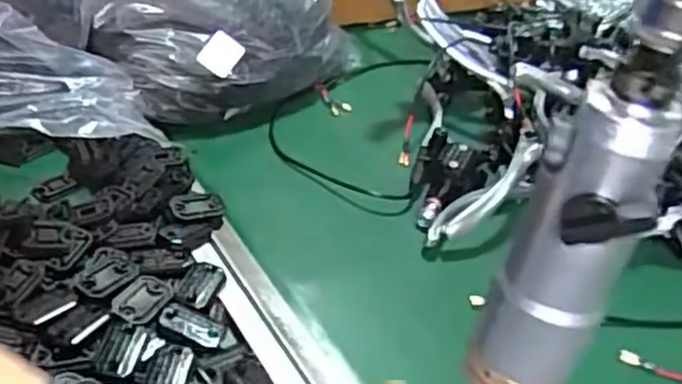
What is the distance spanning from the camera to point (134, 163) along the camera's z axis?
56.5 cm

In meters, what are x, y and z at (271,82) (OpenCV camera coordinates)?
(-0.065, -0.101, 0.684)

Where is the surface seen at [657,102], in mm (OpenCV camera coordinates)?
(99, -29, 253)

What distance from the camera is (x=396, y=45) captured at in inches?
35.30

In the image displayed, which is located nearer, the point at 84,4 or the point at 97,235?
the point at 97,235

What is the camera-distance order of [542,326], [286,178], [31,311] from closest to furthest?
[542,326] → [31,311] → [286,178]

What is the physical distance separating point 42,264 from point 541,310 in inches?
12.93

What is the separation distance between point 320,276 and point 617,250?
0.373 meters

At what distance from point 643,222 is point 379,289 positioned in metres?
0.366

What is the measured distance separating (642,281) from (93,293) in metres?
0.418

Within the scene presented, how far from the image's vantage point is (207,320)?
47.8 cm

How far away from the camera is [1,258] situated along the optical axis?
46.6 centimetres

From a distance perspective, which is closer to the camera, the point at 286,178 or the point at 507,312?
the point at 507,312

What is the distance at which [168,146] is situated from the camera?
598mm

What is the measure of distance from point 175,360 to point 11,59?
293 mm

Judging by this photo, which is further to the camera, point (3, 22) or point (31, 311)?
point (3, 22)

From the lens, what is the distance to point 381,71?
82.7 cm

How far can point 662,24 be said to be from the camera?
9.40 inches

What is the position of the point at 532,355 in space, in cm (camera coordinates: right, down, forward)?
(7.2, 6.2, 30.6)

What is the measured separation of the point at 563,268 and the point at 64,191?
399mm

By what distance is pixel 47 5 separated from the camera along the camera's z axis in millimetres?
602

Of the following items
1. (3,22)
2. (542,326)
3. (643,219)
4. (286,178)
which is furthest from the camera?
(286,178)

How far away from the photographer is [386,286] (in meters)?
0.606
